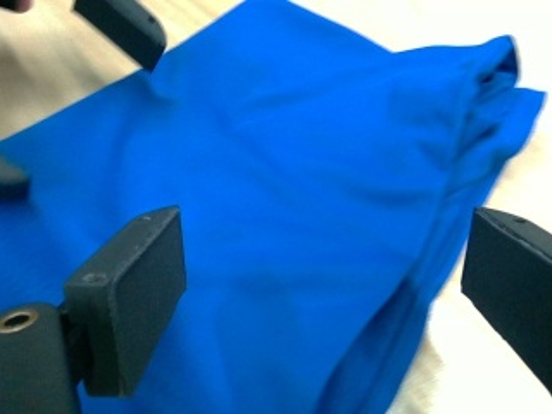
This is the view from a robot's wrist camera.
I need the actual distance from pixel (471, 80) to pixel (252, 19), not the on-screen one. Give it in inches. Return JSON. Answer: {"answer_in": 5}
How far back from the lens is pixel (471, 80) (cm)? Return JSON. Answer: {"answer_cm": 15}
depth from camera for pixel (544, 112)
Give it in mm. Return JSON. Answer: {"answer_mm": 173}
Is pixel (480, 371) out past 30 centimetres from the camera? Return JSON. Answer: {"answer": false}
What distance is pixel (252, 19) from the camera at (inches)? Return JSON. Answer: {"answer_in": 9}
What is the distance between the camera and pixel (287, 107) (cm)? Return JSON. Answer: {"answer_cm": 18}
